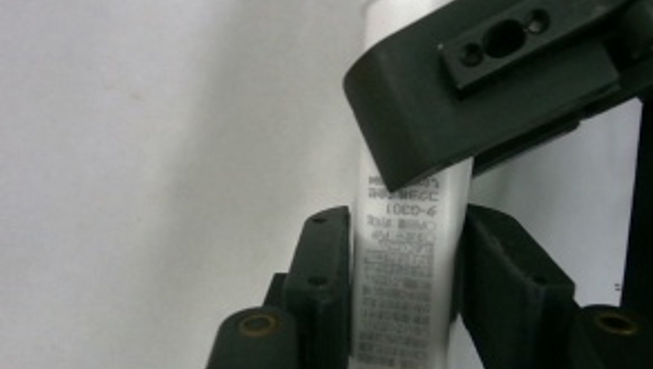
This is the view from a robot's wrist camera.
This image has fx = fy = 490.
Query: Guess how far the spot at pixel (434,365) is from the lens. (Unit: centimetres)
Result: ~8.6 centimetres
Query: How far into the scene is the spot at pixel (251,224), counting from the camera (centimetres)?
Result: ~16.6 centimetres
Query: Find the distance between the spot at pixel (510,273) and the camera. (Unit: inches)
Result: ~2.9 inches
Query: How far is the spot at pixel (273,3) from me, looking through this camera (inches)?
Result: ~7.0 inches
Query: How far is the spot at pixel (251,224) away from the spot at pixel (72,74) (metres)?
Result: ~0.076 metres
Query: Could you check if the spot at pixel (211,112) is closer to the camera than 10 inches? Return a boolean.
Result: true
